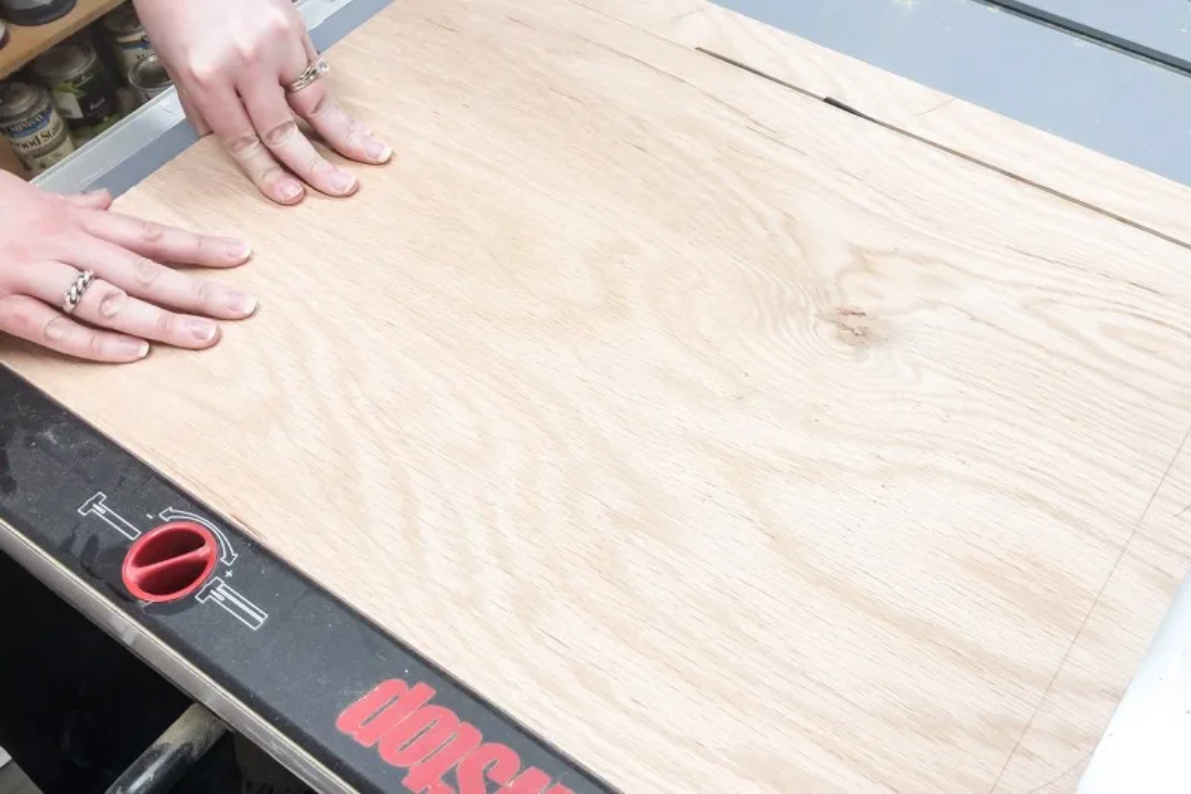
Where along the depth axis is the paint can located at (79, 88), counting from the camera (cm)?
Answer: Approx. 120.7 cm.
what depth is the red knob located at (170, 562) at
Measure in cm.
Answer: Approx. 59.5 cm.
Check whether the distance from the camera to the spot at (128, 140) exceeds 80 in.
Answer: No.
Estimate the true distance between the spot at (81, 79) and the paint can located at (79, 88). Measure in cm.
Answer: Approx. 0.9 cm.
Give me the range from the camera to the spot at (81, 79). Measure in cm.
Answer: Approx. 120.2 cm.
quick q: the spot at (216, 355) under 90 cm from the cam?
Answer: Yes.
